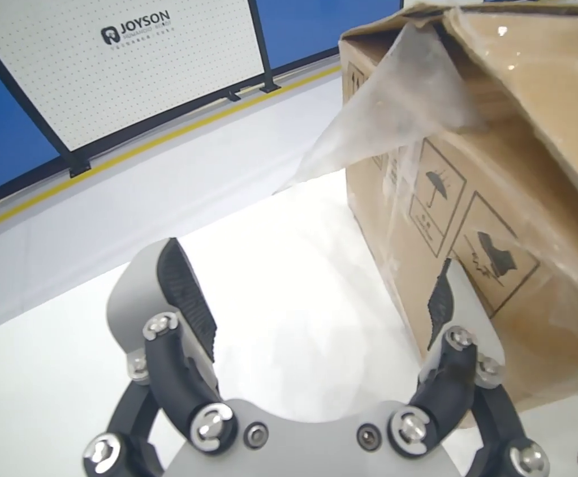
Find the depth of the spot at (225, 117). -> 2.02 m
what depth is the spot at (404, 336) at -> 0.21 m
what is distance between the spot at (324, 361) and the spot at (208, 236) -> 0.19 m
Depth to the spot at (120, 250), please. -> 1.27 m
Estimate the camera's range to the spot at (142, 236). -> 1.31 m
Need to know how much deeper the spot at (337, 25) is than the spot at (208, 236). -> 1.89 m
Quick one: depth of the spot at (324, 361)? -> 0.21 m
